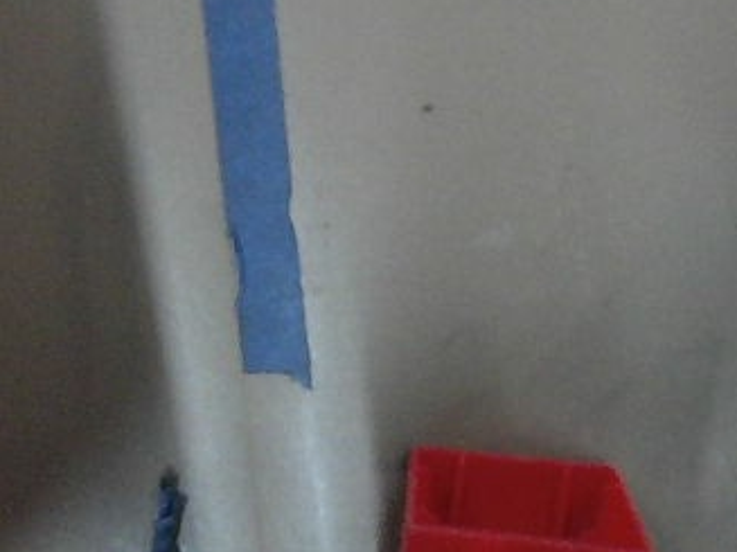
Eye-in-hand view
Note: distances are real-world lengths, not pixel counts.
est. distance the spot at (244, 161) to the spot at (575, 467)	6.5 cm
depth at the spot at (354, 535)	16.2 cm
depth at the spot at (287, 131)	15.1 cm
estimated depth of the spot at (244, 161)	15.3 cm
